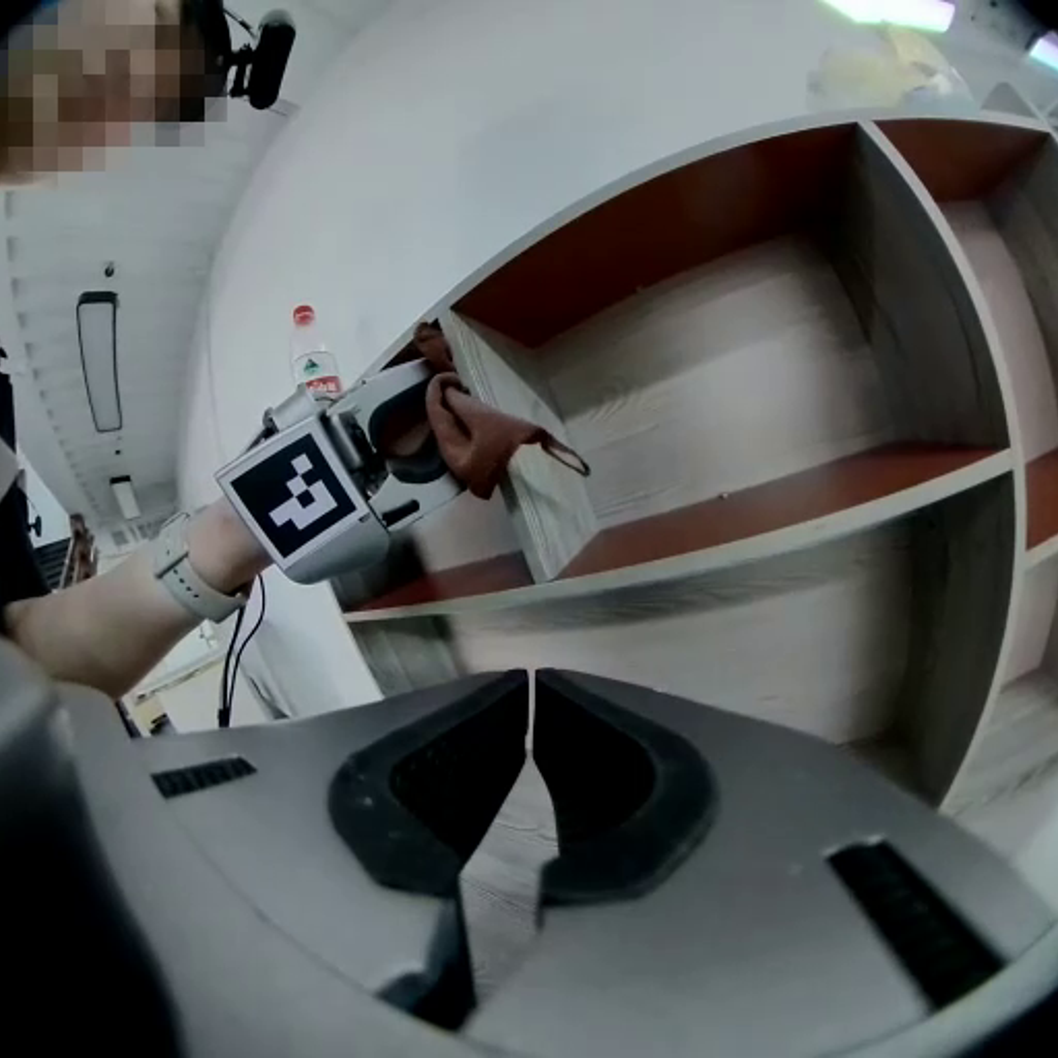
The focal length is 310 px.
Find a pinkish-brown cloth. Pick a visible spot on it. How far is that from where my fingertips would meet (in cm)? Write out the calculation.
Where the fingertips would meet: at (505, 669), depth ≈ 10.7 cm
Pinkish-brown cloth: at (476, 434), depth ≈ 17.6 cm
Ahead = object depth - fingertip depth = 17.6 - 10.7 = 6.9 cm
Right of the fingertips ≈ -2.1 cm
Down from the fingertips ≈ -10.4 cm
Total distance = √(ahead² + right² + down²) = √(6.9² + (-2.1)² + (-10.4)²) = 12.7 cm
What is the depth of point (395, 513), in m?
0.166
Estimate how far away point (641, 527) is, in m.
0.258
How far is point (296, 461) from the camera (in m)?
0.122
